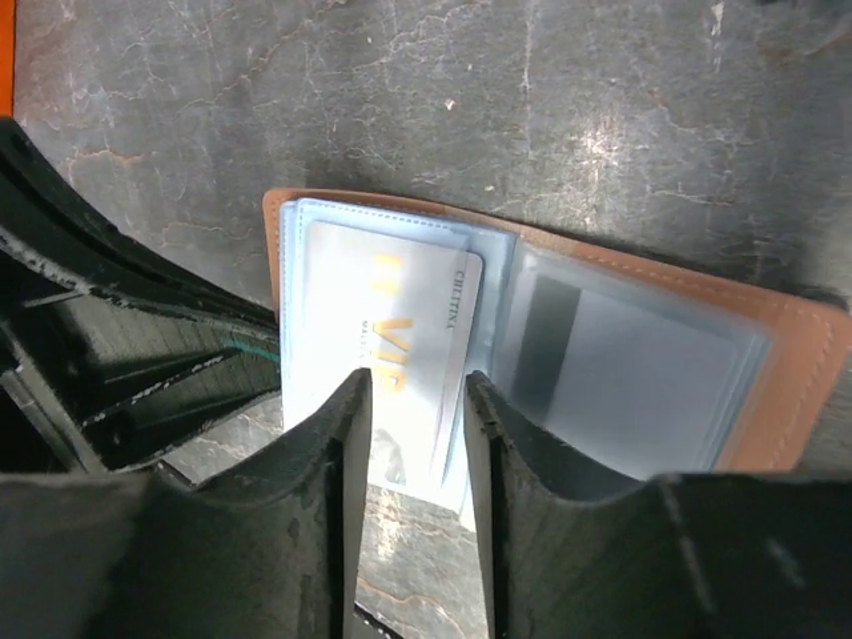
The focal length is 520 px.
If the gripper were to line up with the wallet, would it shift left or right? right
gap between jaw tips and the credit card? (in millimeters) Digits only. 26
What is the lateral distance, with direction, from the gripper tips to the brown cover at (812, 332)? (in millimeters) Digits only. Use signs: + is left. -86
